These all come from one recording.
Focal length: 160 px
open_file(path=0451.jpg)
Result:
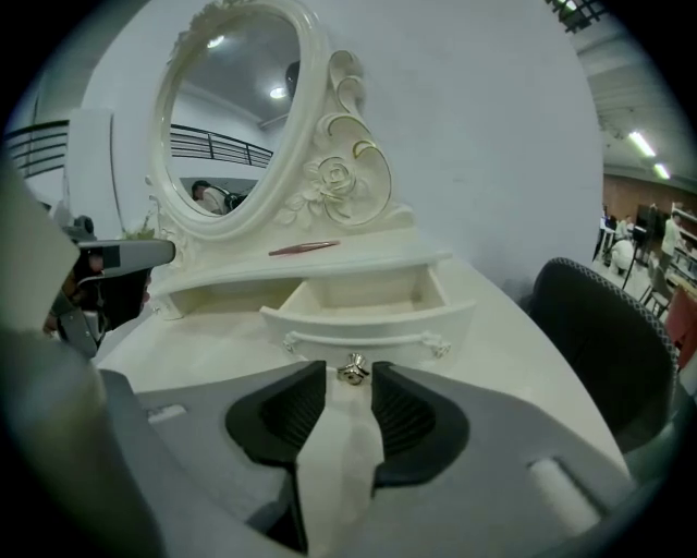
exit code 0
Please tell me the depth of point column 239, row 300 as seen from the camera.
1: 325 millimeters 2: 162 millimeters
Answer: 1
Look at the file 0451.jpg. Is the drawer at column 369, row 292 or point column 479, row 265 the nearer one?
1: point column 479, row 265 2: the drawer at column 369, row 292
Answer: 2
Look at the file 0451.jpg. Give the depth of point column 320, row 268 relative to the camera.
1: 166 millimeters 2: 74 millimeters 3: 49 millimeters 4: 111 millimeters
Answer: 1
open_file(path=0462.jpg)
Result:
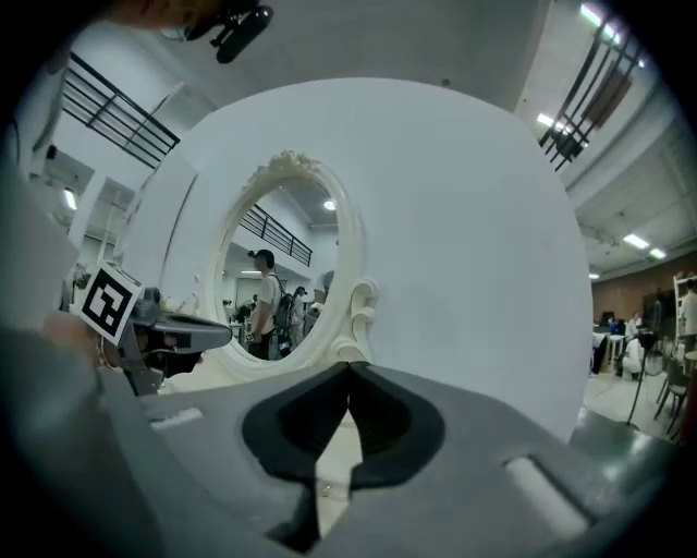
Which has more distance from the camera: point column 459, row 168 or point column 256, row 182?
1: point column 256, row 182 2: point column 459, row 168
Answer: 1
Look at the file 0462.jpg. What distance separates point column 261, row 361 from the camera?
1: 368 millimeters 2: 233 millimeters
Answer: 1
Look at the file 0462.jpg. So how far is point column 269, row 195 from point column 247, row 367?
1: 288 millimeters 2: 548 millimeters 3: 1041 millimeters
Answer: 2
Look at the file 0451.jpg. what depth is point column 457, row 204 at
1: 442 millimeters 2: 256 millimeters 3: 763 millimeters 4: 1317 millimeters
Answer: 2
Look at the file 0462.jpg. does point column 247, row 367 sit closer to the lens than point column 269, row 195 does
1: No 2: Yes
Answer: 2
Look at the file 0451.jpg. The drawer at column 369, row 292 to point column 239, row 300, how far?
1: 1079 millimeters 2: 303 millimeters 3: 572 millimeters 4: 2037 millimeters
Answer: 2
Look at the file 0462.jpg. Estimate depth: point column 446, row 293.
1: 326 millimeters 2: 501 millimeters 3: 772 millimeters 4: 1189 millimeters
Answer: 1
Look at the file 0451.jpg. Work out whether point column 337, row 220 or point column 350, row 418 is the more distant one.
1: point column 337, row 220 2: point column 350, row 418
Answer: 1
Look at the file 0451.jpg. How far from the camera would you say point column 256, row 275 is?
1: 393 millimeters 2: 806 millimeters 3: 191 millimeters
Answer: 3
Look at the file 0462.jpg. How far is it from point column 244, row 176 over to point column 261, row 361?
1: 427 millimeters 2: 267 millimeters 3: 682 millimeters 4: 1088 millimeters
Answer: 3
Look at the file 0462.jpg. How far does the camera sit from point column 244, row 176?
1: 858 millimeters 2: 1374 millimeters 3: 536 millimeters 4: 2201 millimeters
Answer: 3
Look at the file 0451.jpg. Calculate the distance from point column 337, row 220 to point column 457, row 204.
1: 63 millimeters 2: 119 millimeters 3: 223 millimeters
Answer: 3
